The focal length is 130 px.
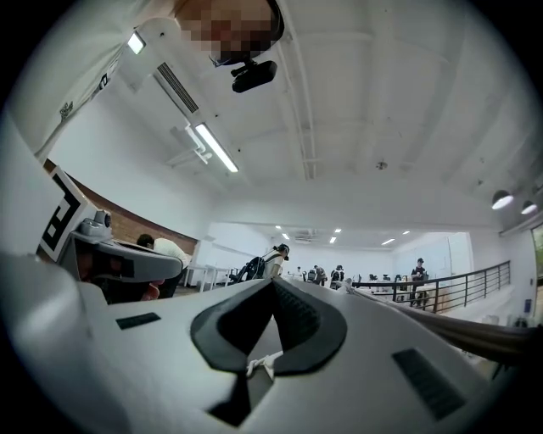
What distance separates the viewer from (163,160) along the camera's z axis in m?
2.56

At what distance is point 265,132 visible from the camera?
2361 mm

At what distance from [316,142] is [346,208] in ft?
5.55

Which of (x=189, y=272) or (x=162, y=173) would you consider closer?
(x=162, y=173)

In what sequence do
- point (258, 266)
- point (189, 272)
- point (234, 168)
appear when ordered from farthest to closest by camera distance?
point (189, 272)
point (234, 168)
point (258, 266)

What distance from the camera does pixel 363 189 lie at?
9.258ft

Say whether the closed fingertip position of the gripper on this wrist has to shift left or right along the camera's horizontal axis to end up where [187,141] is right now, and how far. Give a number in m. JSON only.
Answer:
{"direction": "left", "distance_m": 2.042}

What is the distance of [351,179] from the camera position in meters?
2.98

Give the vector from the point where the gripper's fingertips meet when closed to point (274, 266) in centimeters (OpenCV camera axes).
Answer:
(2.1, 57.1, 150.1)

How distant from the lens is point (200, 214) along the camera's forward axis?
3.77 metres

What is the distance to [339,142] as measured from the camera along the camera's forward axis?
2.36m

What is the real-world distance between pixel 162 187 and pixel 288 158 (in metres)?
3.30

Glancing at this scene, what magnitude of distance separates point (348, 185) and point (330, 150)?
3.324 ft

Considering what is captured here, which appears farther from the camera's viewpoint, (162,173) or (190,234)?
(190,234)

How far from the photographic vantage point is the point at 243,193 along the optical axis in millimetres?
3985

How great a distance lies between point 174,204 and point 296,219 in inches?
130.40

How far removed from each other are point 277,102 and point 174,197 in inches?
131.46

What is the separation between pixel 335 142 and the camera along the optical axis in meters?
2.38

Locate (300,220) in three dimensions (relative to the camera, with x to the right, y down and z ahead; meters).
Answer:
(0.679, 0.053, 3.131)

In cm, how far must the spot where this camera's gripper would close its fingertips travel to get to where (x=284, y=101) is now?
240.3

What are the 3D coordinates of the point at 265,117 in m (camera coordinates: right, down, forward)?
(-0.139, -1.914, 2.047)

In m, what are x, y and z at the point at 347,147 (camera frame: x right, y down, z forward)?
(1.644, -1.595, 2.401)

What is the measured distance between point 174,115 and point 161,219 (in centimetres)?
245.2

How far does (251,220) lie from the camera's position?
11.631 feet

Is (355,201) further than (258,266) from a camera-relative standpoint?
Yes

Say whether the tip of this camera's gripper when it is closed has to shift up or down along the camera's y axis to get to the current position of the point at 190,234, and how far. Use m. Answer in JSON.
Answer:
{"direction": "down", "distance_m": 0.421}

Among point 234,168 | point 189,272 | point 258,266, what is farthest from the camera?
point 189,272
